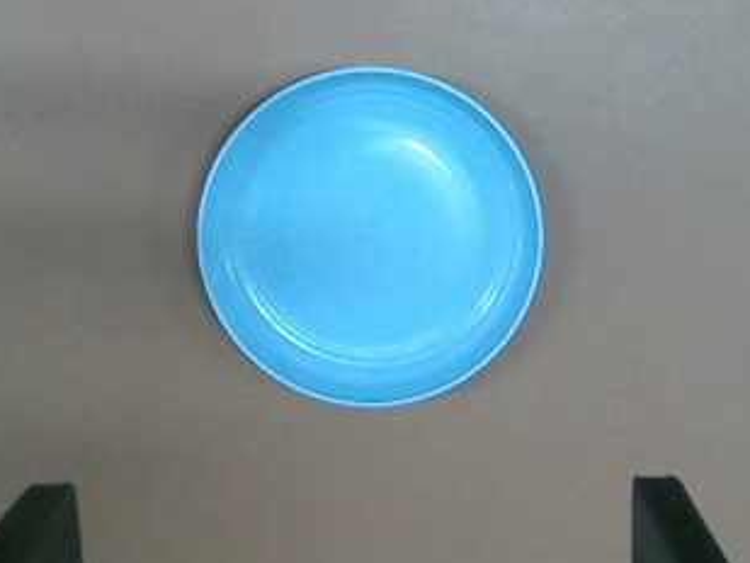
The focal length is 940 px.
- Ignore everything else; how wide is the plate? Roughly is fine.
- 8 inches
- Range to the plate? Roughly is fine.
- 22 inches
